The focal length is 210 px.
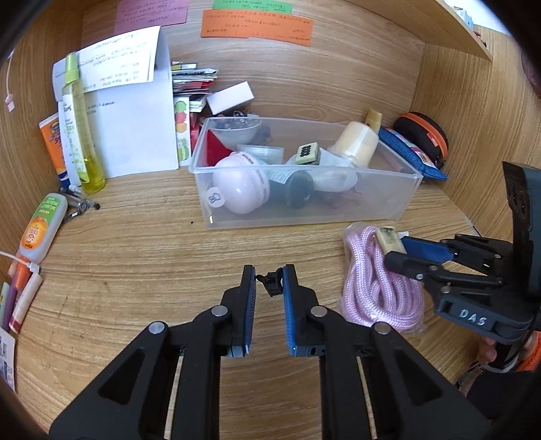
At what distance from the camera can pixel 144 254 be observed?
0.575ft

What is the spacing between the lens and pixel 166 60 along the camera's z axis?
0.175 m

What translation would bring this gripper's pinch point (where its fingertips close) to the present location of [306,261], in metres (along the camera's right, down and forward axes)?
(0.034, 0.005, 0.064)

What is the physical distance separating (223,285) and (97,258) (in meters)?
0.142

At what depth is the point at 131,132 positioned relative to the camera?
23.4cm

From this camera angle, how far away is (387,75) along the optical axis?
353 mm

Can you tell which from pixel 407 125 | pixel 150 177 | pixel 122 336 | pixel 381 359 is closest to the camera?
pixel 381 359

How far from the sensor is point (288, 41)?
0.288 m

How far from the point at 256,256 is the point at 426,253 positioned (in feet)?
0.544

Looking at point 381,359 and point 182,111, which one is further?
point 182,111

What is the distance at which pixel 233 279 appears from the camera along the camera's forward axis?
6.73 inches

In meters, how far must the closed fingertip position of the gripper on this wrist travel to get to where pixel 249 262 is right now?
0.059

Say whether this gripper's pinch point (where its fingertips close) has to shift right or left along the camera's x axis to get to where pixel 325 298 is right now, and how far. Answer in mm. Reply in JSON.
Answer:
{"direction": "right", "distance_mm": 47}

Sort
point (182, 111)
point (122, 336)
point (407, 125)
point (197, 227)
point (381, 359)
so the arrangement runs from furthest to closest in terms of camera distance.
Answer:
point (407, 125)
point (182, 111)
point (197, 227)
point (122, 336)
point (381, 359)

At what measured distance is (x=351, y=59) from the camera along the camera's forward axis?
32.6cm

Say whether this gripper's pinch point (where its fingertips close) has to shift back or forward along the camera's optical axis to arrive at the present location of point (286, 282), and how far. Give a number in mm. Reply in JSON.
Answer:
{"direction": "back", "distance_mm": 29}

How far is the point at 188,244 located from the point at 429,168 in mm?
436

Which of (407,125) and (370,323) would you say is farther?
(407,125)

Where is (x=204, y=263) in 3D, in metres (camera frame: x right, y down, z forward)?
(-0.060, 0.040, 0.179)

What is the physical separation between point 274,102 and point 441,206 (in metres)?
0.399

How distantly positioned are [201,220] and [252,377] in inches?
6.44

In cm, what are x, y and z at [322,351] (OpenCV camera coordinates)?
(1.9, 4.9, 6.4)

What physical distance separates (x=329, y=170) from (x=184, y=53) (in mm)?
344

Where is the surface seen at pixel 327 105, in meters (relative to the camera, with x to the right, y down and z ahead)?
(0.124, -0.251, 0.397)

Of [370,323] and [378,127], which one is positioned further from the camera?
[378,127]

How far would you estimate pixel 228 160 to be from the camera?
0.193 meters

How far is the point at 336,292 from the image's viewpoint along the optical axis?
17.0 cm
